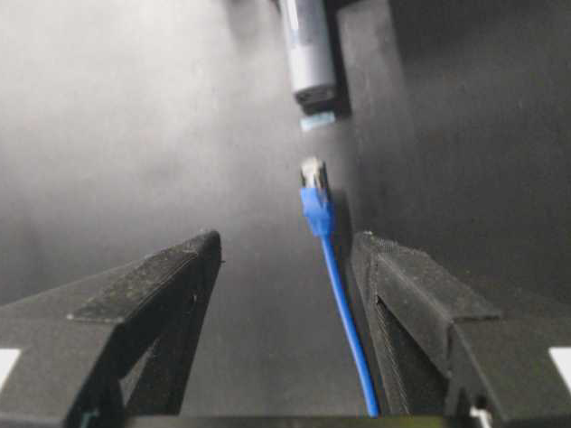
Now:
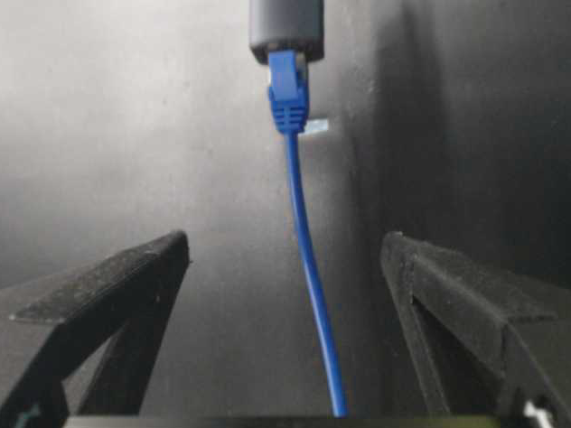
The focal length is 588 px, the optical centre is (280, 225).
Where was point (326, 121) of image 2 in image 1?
[332, 115]
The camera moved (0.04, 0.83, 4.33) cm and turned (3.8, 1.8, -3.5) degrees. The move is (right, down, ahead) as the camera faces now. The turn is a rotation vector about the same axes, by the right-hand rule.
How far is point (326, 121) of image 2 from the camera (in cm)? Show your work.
Same point in image 1: (332, 115)
Lens distortion: small
Without the rotation = (332, 115) rotated by (-3.8, -1.8, 3.5) degrees = (318, 158)
Shift in y = 158 - 121 = 37 px
Pixels from centre = 158 - 225 = -67 px
Depth = (focal length · move down - pixels from centre · move ahead) / shift = (588 · 0.83 - (-67) · 4.33) / 37 = (488.04 - (-290.11)) / 37 = 778.15 / 37 = 21.0 cm
